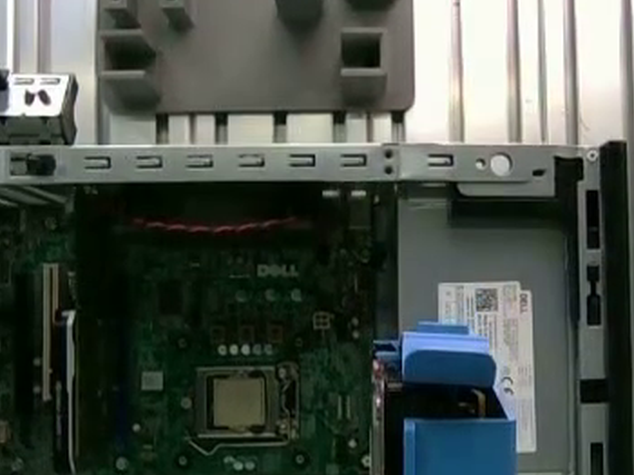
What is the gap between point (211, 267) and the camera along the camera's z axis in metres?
0.469

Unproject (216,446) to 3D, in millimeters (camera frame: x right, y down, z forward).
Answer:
(-63, 133, 453)

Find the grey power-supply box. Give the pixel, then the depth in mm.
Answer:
(488,243), 321 mm

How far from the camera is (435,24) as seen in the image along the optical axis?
498 mm

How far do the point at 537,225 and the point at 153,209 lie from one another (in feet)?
0.573

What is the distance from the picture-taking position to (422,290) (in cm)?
32.0

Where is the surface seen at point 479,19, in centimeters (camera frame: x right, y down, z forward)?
(11.2, -14.9, 49.7)

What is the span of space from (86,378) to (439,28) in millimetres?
320

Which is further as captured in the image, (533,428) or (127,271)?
(127,271)

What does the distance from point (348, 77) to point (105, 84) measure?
151 millimetres

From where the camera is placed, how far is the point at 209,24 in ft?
1.633

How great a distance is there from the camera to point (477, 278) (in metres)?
0.320

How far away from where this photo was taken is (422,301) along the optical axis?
1.049ft

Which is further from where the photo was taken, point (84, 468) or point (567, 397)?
point (84, 468)

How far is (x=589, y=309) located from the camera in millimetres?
305

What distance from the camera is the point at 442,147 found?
312mm

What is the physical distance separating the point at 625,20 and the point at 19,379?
0.469 m
